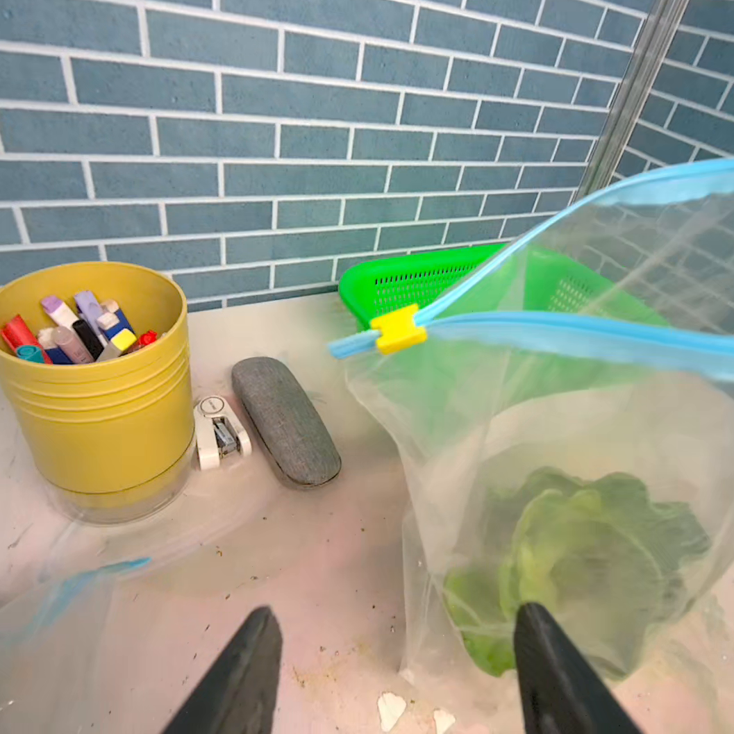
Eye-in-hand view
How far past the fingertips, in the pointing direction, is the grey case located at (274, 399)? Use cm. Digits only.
30.9
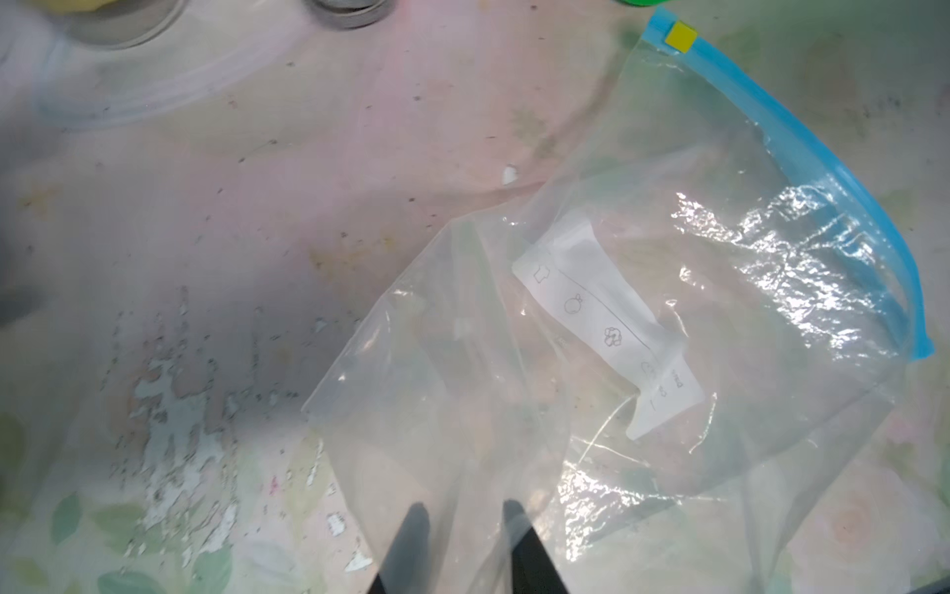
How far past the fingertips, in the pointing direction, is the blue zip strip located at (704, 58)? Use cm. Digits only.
16.6
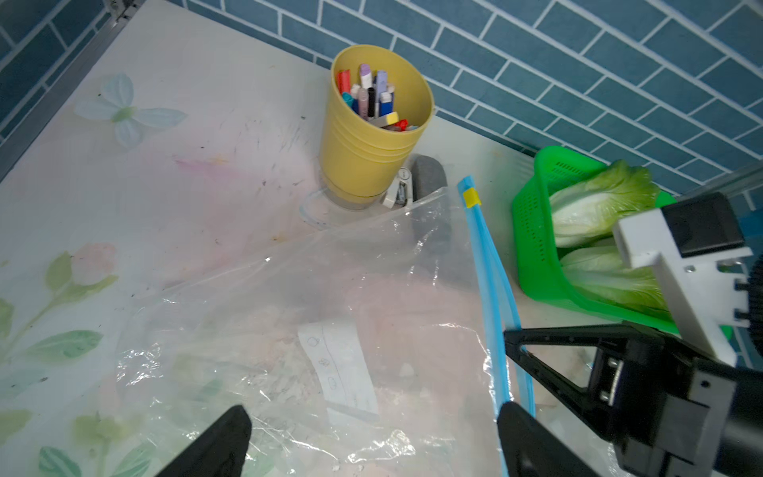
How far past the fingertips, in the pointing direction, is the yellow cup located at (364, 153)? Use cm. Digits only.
24.7
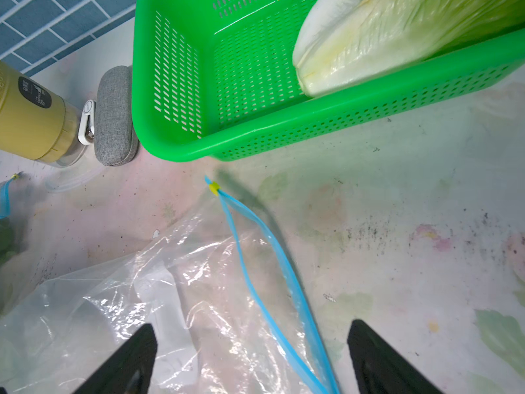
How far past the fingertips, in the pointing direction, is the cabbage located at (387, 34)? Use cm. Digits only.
12.8
